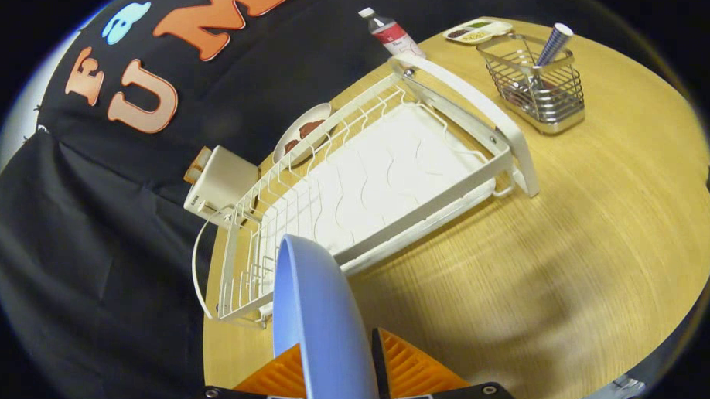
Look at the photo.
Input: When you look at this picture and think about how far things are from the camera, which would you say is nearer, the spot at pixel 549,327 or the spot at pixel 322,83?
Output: the spot at pixel 549,327
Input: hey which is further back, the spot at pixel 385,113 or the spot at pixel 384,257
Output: the spot at pixel 385,113
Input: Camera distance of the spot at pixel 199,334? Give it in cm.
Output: 63.7cm
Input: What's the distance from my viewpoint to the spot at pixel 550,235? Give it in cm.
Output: 16.1cm
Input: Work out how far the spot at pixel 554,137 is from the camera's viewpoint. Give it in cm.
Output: 20.6cm
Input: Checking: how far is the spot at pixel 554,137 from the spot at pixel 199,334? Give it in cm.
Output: 107.1cm
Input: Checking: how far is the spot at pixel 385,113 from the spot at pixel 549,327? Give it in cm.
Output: 42.1cm
